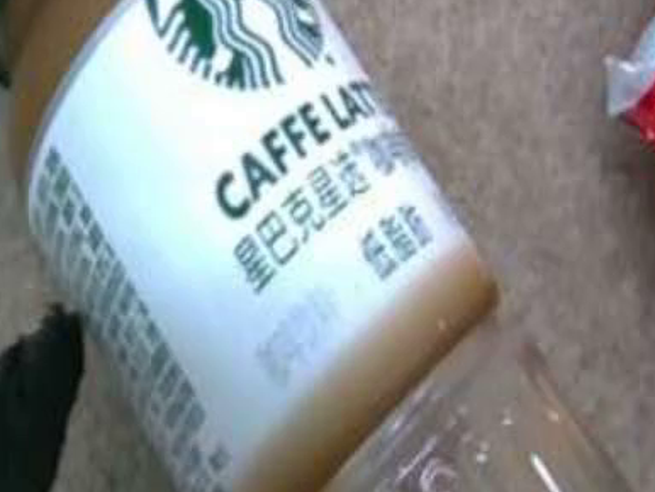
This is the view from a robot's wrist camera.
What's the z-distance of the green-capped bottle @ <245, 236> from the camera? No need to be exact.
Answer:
10cm
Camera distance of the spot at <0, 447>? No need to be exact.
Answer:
9cm
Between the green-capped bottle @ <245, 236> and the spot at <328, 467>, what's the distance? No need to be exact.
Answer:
2cm
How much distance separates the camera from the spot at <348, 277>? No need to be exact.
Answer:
10cm
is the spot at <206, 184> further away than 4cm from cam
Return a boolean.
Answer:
true
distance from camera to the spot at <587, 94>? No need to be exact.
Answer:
18cm
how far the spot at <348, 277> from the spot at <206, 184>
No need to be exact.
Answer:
2cm
